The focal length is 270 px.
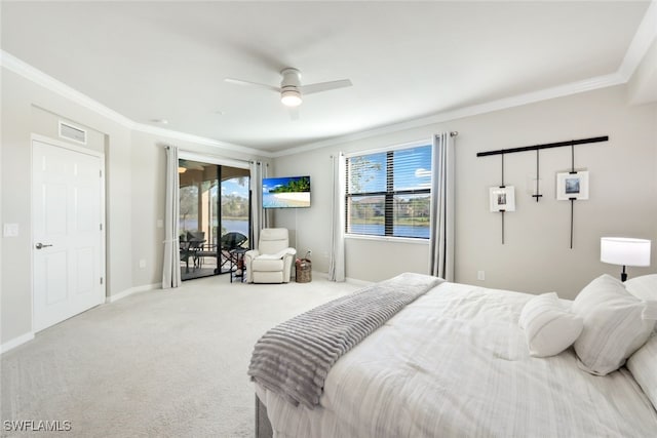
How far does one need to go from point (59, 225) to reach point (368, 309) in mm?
3754

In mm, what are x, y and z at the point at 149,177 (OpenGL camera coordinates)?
(-2962, 679, -4543)

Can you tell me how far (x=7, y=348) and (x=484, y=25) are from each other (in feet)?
16.2

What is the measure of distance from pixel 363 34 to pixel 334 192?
122 inches

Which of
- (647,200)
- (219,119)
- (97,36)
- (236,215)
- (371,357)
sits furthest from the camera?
(236,215)

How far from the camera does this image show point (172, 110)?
3.76 meters

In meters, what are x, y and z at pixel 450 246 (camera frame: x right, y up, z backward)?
(1.66, -0.38, -3.76)

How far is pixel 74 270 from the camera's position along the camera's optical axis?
3.42 m

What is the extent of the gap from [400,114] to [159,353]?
13.1 ft

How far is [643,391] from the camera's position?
3.31ft

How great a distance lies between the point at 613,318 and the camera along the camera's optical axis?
3.86 ft

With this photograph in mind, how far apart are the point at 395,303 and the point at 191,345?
2.05 meters

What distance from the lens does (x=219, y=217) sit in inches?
224

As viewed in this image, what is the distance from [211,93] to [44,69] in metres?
1.52

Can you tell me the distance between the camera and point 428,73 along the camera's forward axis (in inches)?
109

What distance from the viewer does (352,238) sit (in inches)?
198

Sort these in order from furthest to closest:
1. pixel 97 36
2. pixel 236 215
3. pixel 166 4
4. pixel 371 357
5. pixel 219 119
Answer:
pixel 236 215 > pixel 219 119 > pixel 97 36 > pixel 166 4 > pixel 371 357

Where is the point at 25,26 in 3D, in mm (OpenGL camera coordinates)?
(-2314, 1472, -2096)

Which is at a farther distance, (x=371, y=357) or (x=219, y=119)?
(x=219, y=119)

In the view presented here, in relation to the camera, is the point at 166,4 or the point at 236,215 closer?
the point at 166,4

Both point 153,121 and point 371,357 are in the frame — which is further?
point 153,121

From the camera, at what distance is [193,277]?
5.29 meters

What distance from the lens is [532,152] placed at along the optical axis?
3.24 meters
